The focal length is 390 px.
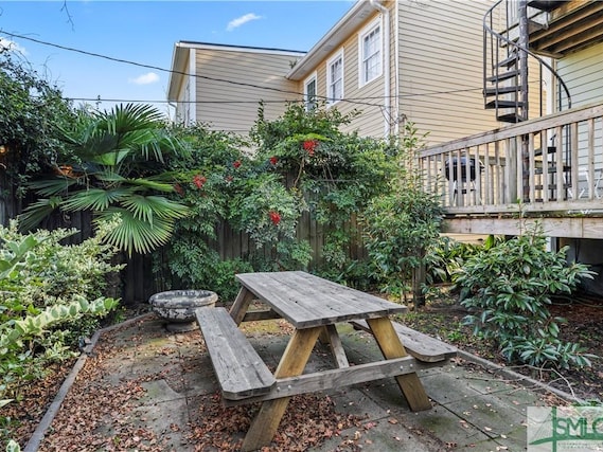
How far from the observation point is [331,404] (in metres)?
2.44

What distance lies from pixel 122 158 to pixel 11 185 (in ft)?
3.90

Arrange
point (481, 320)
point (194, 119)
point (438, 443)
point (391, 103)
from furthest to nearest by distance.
point (194, 119) > point (391, 103) > point (481, 320) > point (438, 443)

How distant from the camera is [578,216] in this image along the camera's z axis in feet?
10.5

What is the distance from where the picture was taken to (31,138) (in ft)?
12.0

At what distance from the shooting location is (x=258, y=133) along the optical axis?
224 inches

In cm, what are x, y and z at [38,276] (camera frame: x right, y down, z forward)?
(-192, 37, 279)

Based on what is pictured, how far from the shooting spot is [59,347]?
2.47 metres

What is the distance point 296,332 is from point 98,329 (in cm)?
291

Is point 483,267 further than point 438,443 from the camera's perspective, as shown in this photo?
Yes

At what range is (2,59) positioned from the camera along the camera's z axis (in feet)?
11.4

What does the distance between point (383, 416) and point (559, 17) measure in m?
5.68

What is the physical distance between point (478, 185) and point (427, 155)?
2.93ft

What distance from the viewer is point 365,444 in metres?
2.02

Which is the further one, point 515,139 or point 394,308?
point 515,139

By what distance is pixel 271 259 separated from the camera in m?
5.50

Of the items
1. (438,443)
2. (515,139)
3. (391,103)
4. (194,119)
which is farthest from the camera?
(194,119)

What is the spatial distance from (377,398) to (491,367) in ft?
3.48

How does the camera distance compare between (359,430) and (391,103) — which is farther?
(391,103)

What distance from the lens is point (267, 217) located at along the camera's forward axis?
479 cm

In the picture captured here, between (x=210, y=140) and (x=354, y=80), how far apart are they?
4950 millimetres

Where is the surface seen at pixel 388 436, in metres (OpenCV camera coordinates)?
(0.47, 1.13, 2.09)

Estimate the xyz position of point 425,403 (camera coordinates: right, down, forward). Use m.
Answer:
(0.75, 1.08, 2.35)
